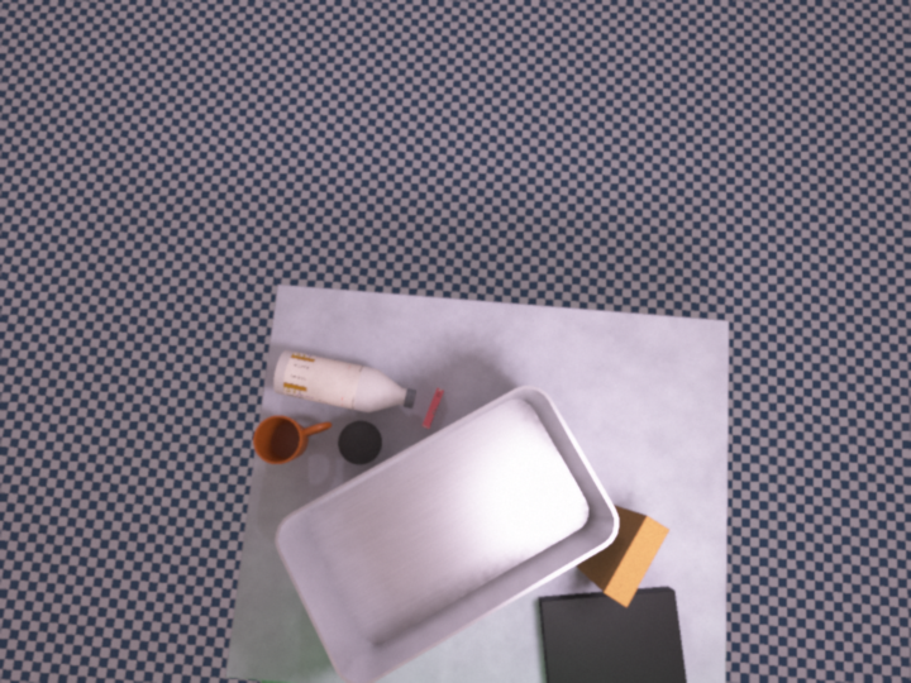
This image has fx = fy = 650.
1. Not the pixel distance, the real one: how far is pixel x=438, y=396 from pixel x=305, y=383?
Around 20.3 cm.
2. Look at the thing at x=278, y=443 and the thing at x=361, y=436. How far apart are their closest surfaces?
Around 1.7 cm.
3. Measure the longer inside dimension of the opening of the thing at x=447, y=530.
Around 39.5 cm.
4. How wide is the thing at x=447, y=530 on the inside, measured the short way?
Around 22.3 cm.
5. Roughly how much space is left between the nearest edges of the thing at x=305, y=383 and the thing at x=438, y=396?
Around 2.4 cm.
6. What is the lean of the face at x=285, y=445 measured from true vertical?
Around 90 deg.
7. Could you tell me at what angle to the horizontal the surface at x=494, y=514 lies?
Around 0 deg.
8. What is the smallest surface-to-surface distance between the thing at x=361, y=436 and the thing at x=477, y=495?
Around 1.5 cm.
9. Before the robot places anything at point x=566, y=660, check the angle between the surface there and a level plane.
Around 0 deg.
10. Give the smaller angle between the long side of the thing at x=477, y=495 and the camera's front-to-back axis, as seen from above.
Around 61 deg.
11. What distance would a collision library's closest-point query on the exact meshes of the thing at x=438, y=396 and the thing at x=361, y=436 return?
Around 6.4 cm.
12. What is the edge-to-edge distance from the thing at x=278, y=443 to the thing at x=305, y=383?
Around 2.6 cm.
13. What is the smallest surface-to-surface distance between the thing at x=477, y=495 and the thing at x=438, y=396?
Around 1.7 cm.
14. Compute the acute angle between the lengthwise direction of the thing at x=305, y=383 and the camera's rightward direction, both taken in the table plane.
Around 12 deg.
